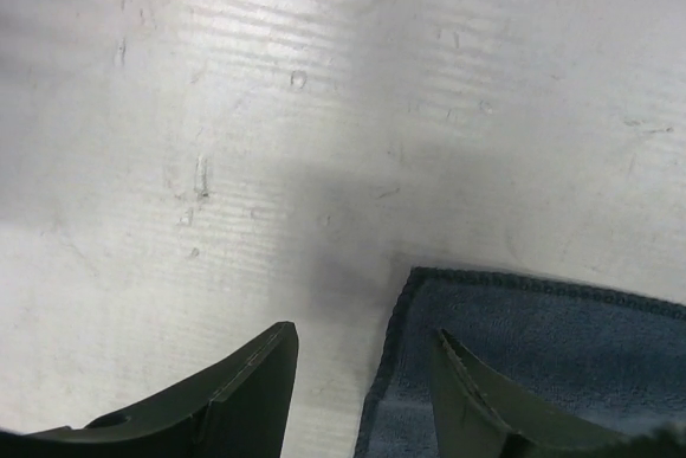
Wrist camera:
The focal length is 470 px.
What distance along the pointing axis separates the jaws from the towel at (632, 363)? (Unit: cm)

0.9 centimetres in the pointing direction.

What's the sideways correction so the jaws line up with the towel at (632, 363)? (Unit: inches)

4.1 inches to the right, approximately.

